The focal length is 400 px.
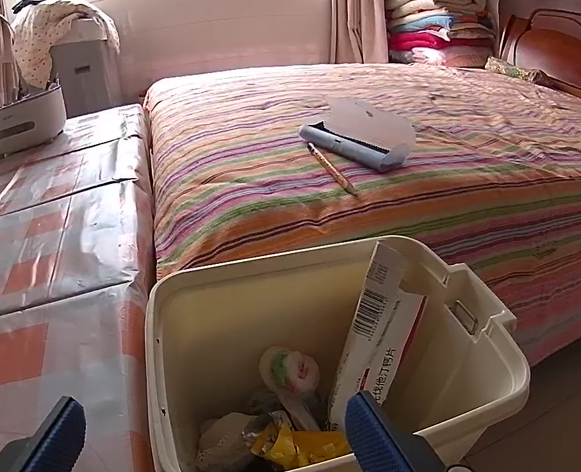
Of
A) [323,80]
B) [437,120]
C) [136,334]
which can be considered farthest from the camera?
[323,80]

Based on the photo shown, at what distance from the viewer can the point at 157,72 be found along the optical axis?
2509mm

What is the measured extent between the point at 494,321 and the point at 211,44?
9.196ft

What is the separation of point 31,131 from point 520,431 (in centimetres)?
119.0

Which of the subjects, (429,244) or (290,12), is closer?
(429,244)

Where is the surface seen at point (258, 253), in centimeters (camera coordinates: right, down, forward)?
(-2.8, 1.6, 34.9)

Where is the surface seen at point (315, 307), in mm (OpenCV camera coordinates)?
(20, 55, 305)

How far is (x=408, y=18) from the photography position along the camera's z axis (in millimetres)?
2385

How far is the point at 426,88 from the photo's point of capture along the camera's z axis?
1065 millimetres

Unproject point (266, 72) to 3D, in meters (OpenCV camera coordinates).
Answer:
(-0.065, -0.581, 1.317)

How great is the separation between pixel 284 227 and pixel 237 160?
0.17 metres

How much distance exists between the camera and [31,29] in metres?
1.55

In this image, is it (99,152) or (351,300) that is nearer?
(351,300)

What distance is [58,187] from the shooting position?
48.8 centimetres

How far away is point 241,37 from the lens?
2598 millimetres

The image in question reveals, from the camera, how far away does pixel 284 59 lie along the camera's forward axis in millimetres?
2776

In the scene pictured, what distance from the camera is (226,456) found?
0.26 meters

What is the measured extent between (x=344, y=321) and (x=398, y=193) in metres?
0.17

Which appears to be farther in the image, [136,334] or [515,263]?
[515,263]

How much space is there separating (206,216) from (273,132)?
0.821 ft

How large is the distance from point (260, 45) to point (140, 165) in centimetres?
248.3

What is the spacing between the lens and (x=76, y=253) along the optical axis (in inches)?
12.82

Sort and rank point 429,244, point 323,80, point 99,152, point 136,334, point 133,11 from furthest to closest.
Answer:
point 133,11 → point 323,80 → point 99,152 → point 429,244 → point 136,334
